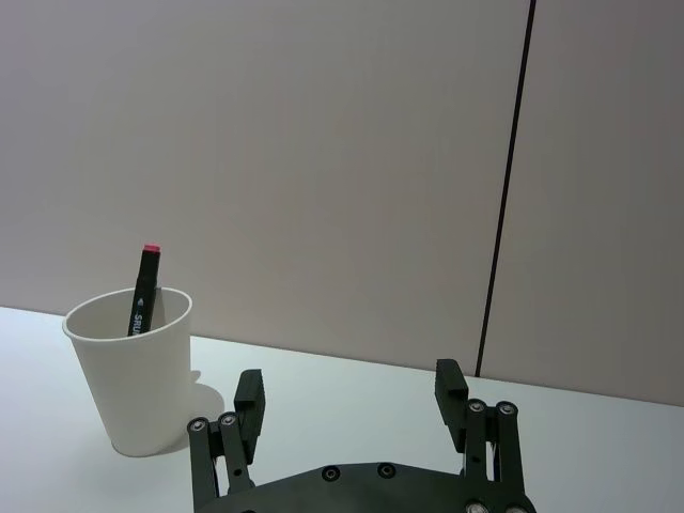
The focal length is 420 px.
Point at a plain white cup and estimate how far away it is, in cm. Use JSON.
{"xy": [139, 373], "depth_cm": 29.7}
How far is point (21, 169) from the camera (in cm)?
47.1
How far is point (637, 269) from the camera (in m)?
0.355
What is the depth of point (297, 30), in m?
0.352
